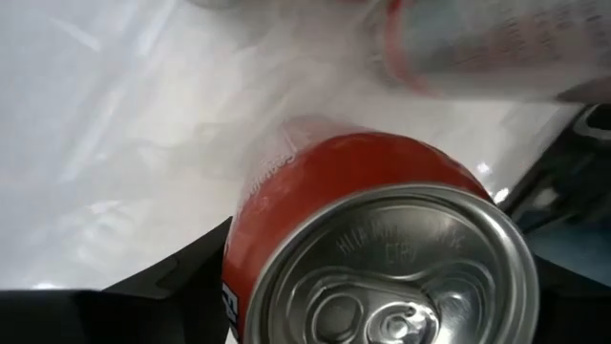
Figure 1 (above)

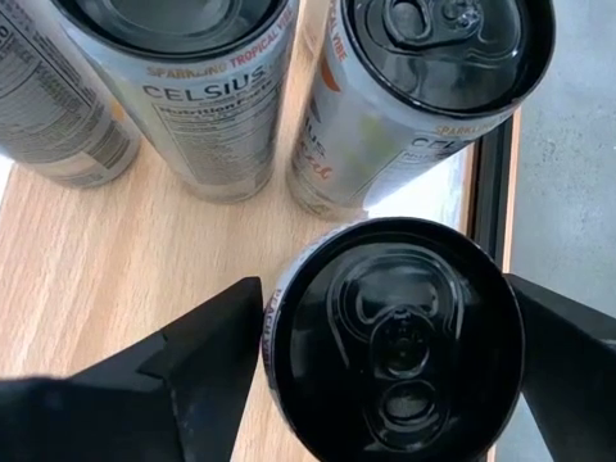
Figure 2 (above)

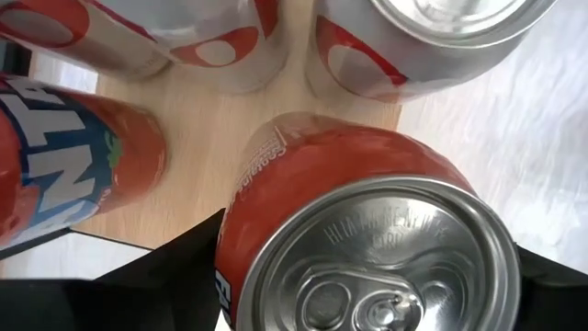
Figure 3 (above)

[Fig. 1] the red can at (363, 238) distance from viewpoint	2.4 inches.
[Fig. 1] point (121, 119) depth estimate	6.3 inches.
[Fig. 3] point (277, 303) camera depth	2.6 inches.
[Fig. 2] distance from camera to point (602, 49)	47.6 inches.
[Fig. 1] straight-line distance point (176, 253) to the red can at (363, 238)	1.8 inches.
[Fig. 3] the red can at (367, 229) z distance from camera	2.5 inches.
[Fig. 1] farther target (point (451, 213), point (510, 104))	Point (510, 104).
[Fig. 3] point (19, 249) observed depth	6.4 inches.
